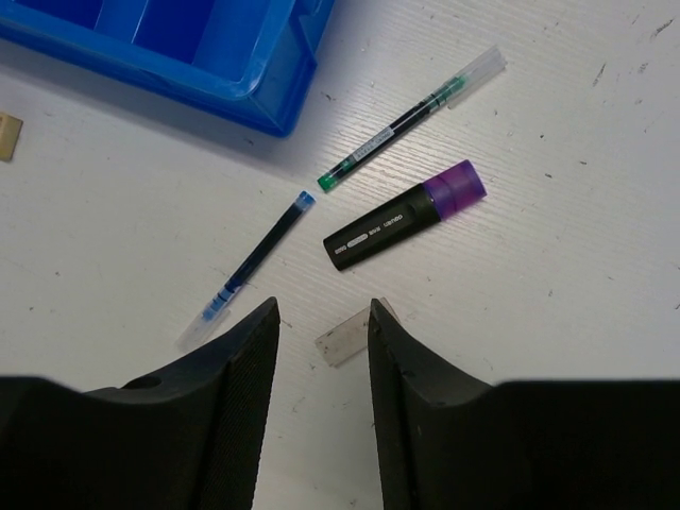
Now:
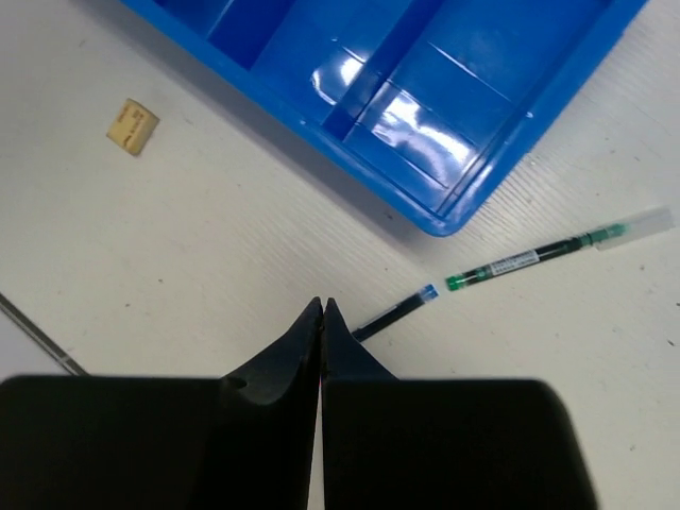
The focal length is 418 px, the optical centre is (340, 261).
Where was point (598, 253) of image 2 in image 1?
[451, 111]
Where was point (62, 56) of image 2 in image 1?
out of view
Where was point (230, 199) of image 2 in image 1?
[102, 173]
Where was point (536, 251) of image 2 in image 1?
[390, 126]
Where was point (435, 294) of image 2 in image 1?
[310, 199]
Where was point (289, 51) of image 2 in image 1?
[120, 21]
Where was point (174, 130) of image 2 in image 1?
[38, 126]
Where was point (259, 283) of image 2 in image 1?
[148, 244]
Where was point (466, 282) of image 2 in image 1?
[335, 176]
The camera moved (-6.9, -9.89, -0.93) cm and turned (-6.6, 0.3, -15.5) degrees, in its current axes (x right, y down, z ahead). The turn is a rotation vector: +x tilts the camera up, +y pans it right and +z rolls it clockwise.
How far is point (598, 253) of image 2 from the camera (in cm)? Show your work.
Match in image 1: (451, 111)
Lens distortion: small
With the camera's turn undone = (451, 111) rotated by (6.6, -0.3, 15.5) degrees = (498, 92)
Disparity in y = 92 − 253 = -161 px
Pixels from centre = 92 − 261 = -169 px
Depth = (focal length × move down − pixels from centre × move ahead) / disparity = (418 × (-9.89) − (-169) × (-0.93)) / (-161) = (-4134.02 − 157.17) / (-161) = -4291.19 / (-161) = 26.7 cm
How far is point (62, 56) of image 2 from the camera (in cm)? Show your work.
Match in image 1: out of view, so can't triangulate
Estimated depth ≈ 31.3 cm
